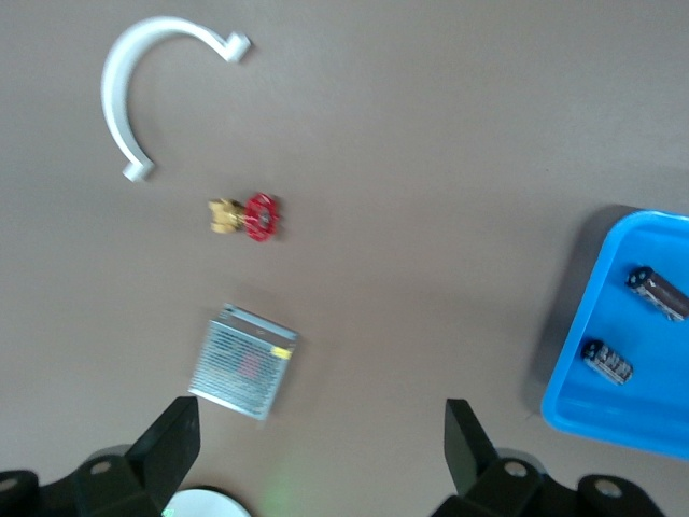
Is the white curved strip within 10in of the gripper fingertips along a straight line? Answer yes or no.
No

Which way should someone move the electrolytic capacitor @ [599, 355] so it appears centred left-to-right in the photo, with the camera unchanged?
left

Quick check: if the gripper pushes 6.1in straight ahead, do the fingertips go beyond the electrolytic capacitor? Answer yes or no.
No

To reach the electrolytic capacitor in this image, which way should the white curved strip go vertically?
down

